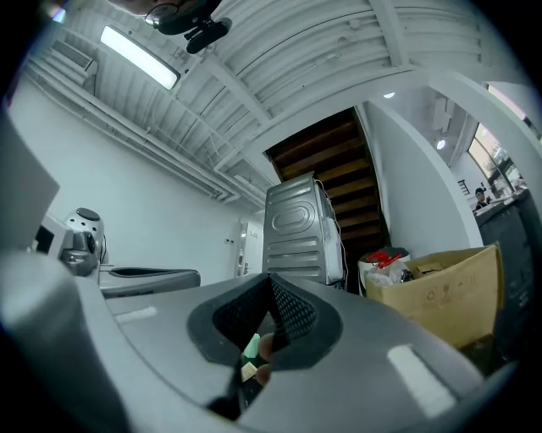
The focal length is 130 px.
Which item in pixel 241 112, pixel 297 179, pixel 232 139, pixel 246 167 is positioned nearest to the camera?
pixel 297 179

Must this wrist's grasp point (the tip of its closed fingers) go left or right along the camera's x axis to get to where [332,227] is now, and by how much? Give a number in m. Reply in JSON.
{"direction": "right", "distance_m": 0.446}

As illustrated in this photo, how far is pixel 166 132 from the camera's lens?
1.395 m

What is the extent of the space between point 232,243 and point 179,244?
984 mm

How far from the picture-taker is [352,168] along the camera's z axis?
1.409m

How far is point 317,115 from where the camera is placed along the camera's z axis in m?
1.090

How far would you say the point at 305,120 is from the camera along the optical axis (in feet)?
3.789

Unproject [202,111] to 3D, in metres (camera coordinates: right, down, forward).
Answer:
(-0.844, -1.239, 1.227)

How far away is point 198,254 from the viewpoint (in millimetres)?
1825

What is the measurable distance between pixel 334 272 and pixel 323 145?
4.722 feet

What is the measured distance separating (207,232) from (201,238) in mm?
144

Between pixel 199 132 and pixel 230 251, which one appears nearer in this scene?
pixel 199 132

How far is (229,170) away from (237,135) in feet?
2.149

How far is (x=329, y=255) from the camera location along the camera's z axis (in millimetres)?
709

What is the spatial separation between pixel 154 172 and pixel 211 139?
3.365ft

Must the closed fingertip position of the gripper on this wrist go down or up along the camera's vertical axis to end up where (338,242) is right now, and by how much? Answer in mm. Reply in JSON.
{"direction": "down", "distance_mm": 167}

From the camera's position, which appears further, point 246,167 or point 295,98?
point 246,167

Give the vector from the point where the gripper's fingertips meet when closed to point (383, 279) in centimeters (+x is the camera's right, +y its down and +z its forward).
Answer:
(51.2, 25.4, 32.6)

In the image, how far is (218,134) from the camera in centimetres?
132.6

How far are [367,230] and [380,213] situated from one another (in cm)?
35.1

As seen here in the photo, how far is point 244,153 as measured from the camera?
5.167 feet

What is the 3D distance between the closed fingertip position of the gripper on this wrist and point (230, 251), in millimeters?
2455

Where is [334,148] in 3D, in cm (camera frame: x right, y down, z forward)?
(78.4, -78.6, 140.4)

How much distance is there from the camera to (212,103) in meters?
1.164

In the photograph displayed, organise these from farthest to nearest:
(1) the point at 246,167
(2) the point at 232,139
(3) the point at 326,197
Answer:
(1) the point at 246,167 > (2) the point at 232,139 > (3) the point at 326,197

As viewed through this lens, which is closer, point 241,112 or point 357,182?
point 241,112

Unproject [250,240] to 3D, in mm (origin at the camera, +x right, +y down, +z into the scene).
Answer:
(-453, 614, 2676)
